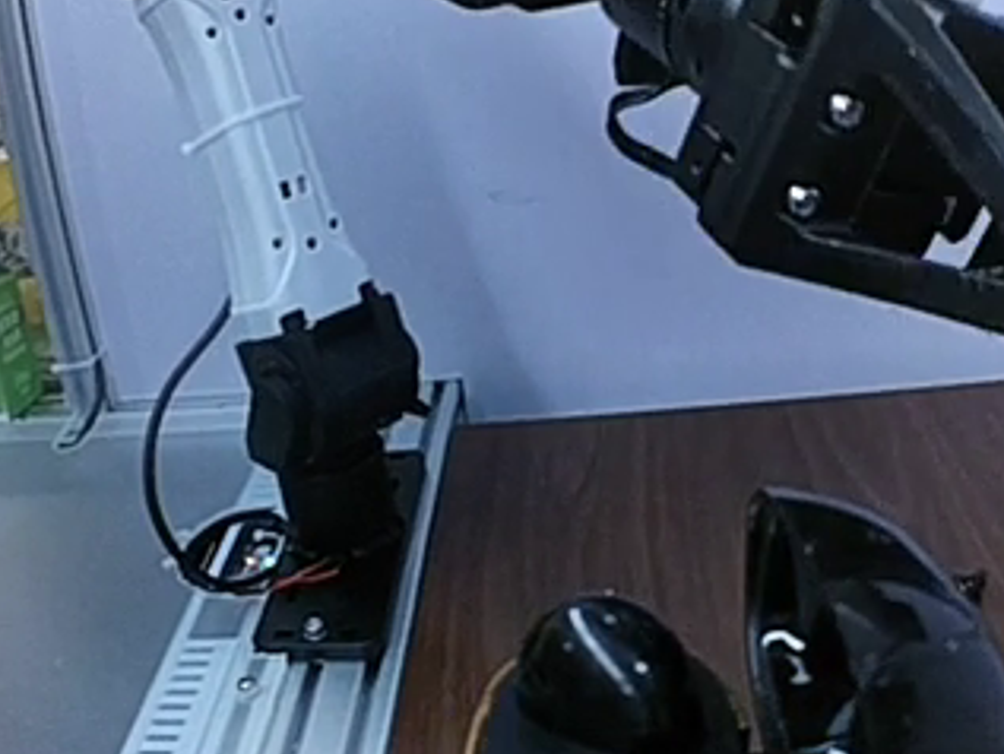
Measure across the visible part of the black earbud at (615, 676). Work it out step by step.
Real size ≈ 1.5 cm
Endpoints: (519, 657), (693, 692)
Size in the image = sqrt((693 - 519)^2 + (692 - 657)^2) = 177 px
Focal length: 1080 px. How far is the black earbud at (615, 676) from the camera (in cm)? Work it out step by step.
Depth = focal length * real size / size in the image = 1080 * 1.5 / 177 = 9.2 cm
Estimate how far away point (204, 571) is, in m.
0.573
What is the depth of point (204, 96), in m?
0.491
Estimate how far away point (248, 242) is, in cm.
50.3
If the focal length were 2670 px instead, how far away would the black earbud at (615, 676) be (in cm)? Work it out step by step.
Depth = focal length * real size / size in the image = 2670 * 1.5 / 177 = 22.6 cm
